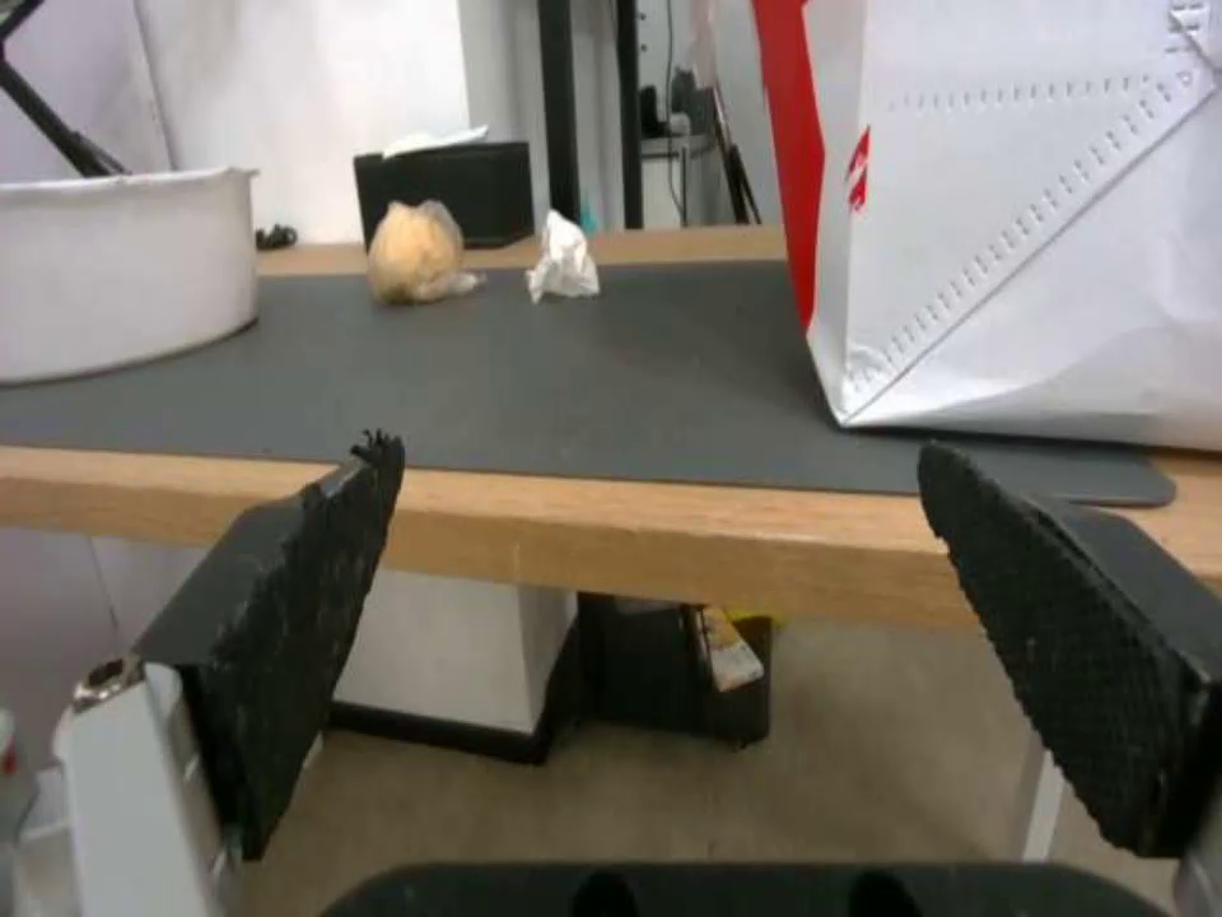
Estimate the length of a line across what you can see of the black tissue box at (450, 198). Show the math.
Actual size ≈ 22.7 cm
Opposite edges: (360, 206), (531, 191)
Apparent size = sqrt((531 - 360)^2 + (206 - 191)^2) = 172 px
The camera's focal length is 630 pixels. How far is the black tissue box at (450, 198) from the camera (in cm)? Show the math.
Depth = focal length * actual size / apparent size = 630 * 22.7 / 172 = 83.1 cm
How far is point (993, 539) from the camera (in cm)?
10.2
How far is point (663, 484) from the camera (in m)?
0.246
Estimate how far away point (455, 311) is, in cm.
50.2
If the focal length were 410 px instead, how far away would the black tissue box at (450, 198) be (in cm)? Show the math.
Depth = focal length * actual size / apparent size = 410 * 22.7 / 172 = 54.1 cm
